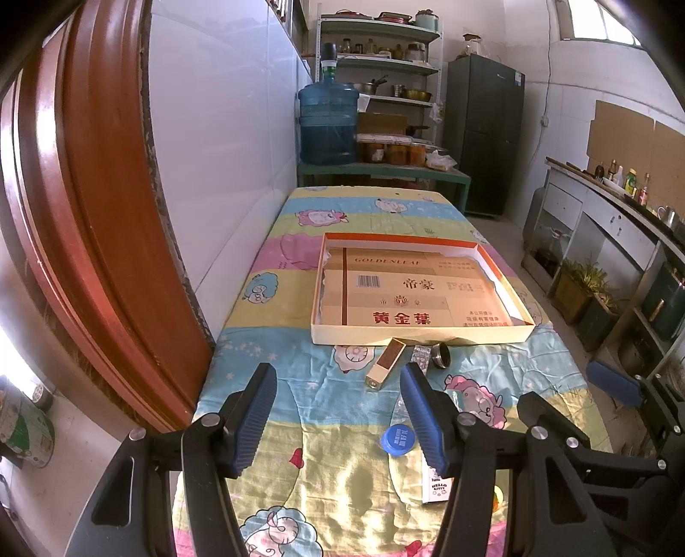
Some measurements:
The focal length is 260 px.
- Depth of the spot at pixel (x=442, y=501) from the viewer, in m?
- Roughly 0.161 metres from the viewpoint.
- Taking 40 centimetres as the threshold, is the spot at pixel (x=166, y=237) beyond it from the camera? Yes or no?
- no
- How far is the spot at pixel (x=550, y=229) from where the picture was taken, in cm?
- I'd estimate 118.8 centimetres.
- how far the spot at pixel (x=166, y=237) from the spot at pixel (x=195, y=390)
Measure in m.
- About 0.162 metres apart.
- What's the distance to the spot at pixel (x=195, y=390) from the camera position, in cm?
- Around 24.1 centimetres.
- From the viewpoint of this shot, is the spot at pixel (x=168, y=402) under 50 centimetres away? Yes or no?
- yes
